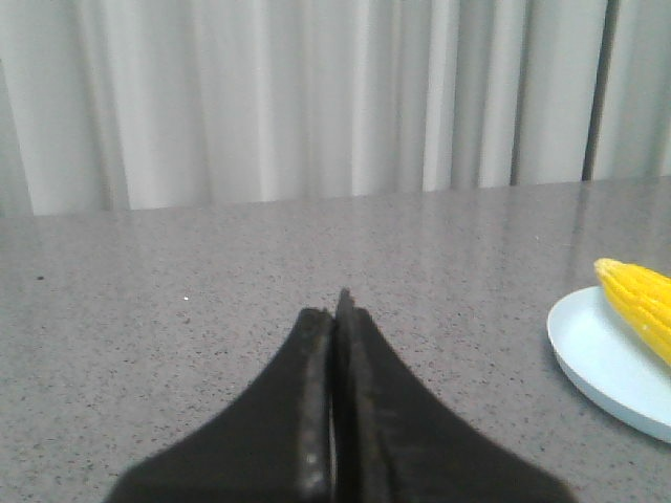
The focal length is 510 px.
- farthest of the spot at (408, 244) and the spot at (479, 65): The spot at (479, 65).
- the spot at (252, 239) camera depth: 601mm.
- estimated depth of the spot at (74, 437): 311mm.
